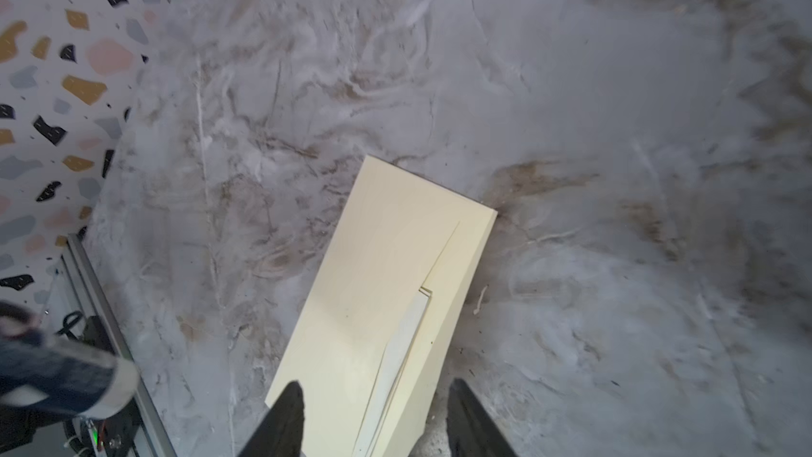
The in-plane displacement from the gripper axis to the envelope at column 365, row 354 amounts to 0.6 centimeters to the left and 10.7 centimeters down.
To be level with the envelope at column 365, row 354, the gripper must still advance 10.7 centimeters.
